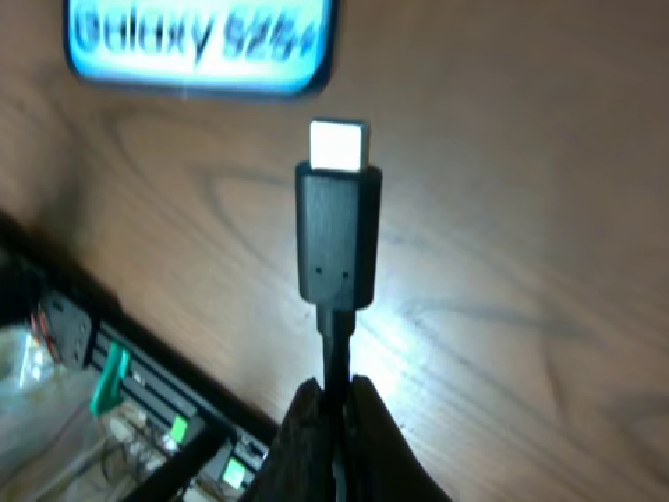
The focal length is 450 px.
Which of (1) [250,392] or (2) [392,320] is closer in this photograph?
(2) [392,320]

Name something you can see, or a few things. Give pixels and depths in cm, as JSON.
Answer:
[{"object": "charger", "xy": [336, 237], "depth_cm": 8.2}]

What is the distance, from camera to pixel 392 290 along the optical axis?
0.32 meters

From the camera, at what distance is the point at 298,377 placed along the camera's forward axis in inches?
14.49

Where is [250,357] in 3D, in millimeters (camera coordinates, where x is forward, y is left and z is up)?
(384, 72, -91)

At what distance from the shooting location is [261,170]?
34.3 cm

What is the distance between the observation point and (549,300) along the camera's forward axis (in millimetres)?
282

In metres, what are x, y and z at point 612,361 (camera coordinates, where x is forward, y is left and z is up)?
(0.275, -0.167, -0.067)

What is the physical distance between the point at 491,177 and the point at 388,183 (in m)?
0.07

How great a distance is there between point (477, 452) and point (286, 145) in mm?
258

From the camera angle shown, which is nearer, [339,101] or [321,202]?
[321,202]

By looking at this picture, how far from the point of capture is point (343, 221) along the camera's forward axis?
0.08 m

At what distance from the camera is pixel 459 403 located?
318mm

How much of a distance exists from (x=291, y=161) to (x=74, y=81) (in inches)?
9.08

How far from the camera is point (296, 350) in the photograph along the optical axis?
36.3cm

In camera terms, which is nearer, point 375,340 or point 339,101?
point 339,101

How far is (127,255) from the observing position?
1.365 feet

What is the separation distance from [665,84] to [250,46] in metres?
0.26
